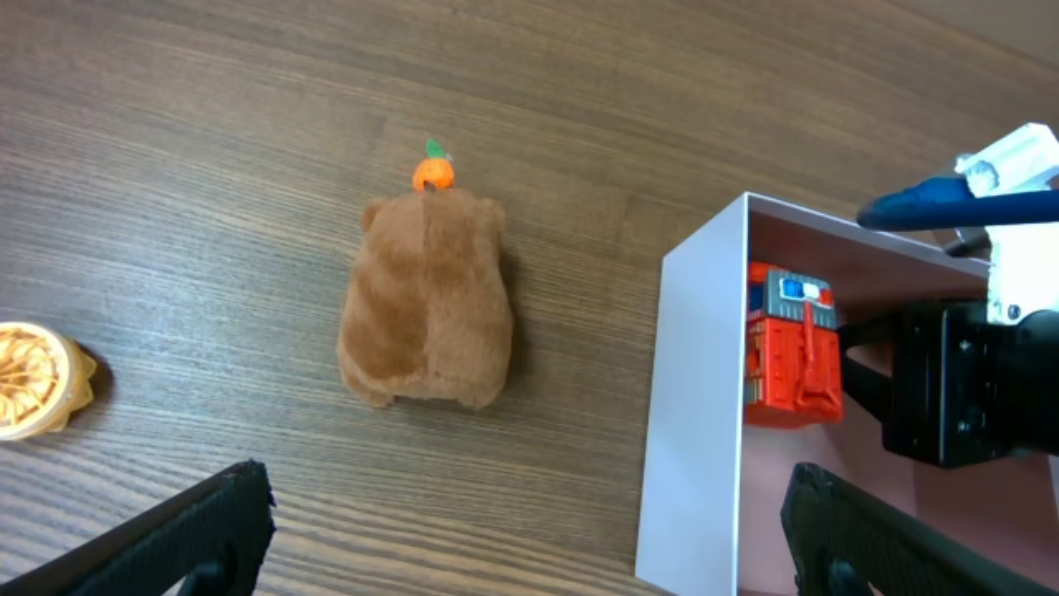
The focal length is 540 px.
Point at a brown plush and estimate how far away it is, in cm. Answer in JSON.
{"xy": [424, 340], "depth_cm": 22.0}
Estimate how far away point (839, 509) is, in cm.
7.9
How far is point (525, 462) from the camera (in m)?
0.29
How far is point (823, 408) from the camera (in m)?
0.27
